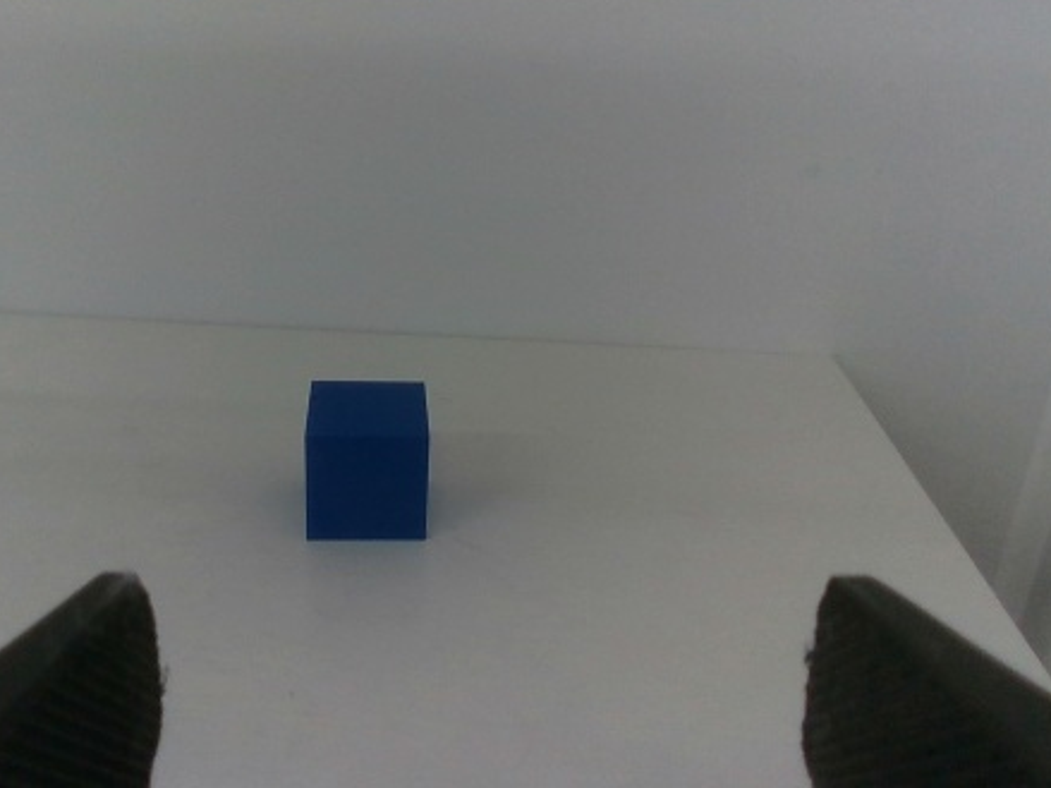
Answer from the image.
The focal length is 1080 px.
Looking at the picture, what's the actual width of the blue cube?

approximately 4.9 cm

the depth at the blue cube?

approximately 43.5 cm

